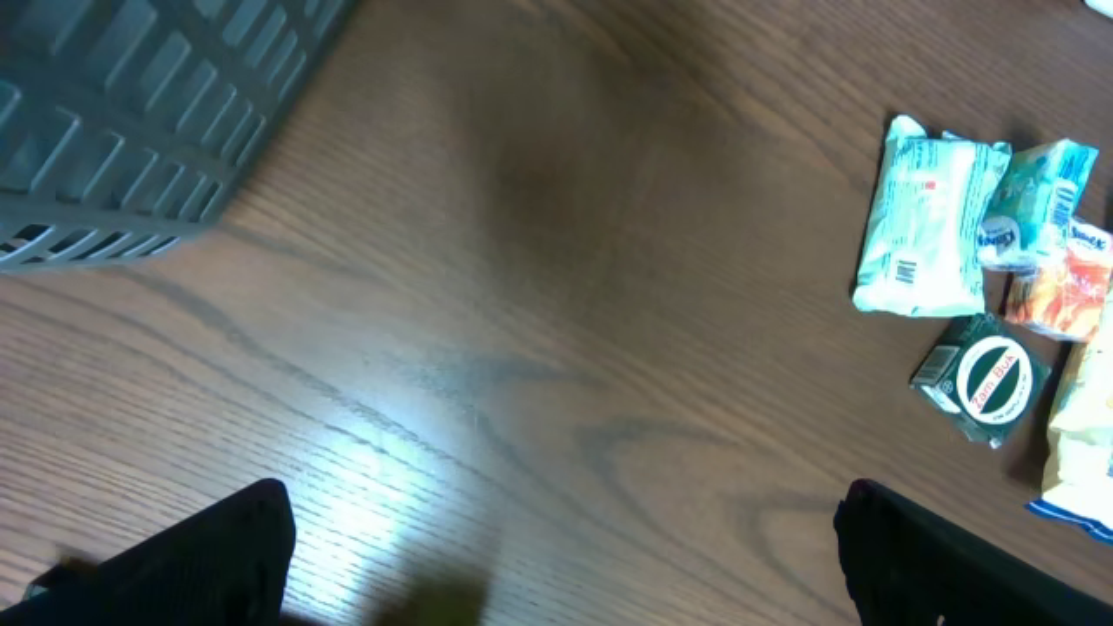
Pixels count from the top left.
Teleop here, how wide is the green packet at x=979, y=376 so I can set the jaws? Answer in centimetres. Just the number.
6.9
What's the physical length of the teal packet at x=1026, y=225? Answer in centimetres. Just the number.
7.7
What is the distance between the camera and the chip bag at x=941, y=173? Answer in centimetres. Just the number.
33.8
